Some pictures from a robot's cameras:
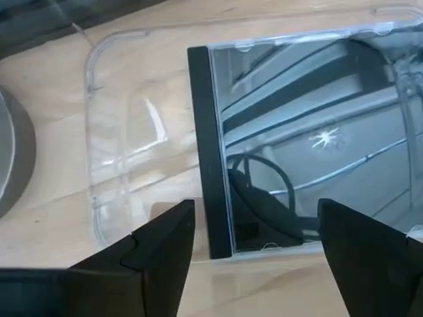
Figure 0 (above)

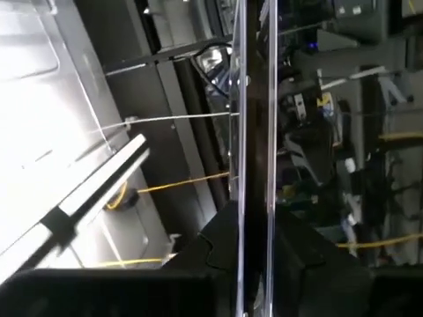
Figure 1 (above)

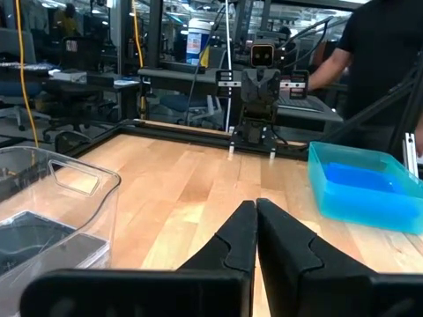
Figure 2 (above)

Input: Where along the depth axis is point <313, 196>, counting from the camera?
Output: about 55.9 cm
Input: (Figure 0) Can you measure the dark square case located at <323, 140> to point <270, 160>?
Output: about 3.6 cm
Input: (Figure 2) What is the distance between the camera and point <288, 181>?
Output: about 61.5 cm
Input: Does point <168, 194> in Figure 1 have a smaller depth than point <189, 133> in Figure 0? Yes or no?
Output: no
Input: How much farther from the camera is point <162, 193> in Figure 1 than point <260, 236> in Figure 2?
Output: 400.7 cm
